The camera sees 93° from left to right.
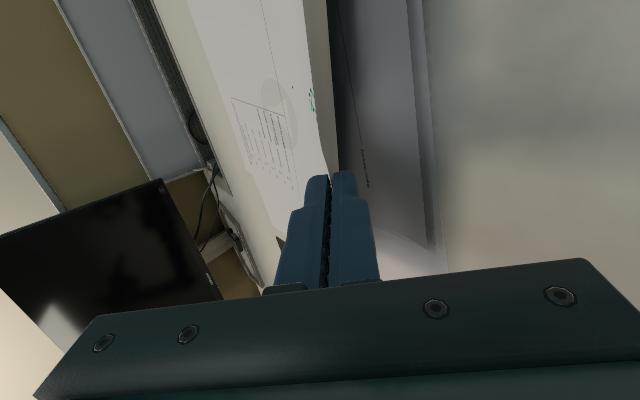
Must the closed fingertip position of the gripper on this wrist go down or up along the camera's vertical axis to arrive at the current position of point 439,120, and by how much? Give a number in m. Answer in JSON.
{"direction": "up", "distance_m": 0.033}

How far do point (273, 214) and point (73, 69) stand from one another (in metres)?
0.469

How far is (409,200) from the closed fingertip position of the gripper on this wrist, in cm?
5.7

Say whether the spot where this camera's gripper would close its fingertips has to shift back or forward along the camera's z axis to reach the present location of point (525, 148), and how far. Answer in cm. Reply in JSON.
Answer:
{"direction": "back", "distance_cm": 3.2}

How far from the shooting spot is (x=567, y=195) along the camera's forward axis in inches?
4.58

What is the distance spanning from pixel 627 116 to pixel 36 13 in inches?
29.47

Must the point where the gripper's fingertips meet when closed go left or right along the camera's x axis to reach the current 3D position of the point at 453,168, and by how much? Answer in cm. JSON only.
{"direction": "right", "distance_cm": 5.9}

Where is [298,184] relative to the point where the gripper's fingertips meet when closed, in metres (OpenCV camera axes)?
(-0.029, -0.010, 0.149)

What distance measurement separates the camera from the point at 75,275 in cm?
53.0

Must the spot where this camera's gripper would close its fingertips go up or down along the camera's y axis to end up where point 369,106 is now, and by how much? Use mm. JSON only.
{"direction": "up", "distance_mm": 50}

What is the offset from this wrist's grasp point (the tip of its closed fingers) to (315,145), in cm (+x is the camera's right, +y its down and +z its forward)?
(-1.1, -3.6, 7.8)

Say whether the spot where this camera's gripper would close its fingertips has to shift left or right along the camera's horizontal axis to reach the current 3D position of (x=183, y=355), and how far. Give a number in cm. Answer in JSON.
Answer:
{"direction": "left", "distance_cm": 3.4}

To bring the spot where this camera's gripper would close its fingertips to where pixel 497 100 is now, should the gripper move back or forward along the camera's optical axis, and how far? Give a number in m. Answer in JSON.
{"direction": "back", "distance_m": 0.031}

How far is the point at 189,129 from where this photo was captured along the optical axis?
61.2 centimetres

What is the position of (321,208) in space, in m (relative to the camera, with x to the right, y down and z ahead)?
(0.001, 0.003, 0.121)

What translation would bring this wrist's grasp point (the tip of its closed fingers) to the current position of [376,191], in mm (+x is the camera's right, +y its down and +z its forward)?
(31, -1, 57)

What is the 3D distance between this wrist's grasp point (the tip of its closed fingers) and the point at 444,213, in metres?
0.066

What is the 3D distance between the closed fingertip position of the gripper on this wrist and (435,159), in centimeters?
5.5

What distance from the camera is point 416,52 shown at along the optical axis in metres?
0.139

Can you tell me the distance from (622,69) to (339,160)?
15.8cm
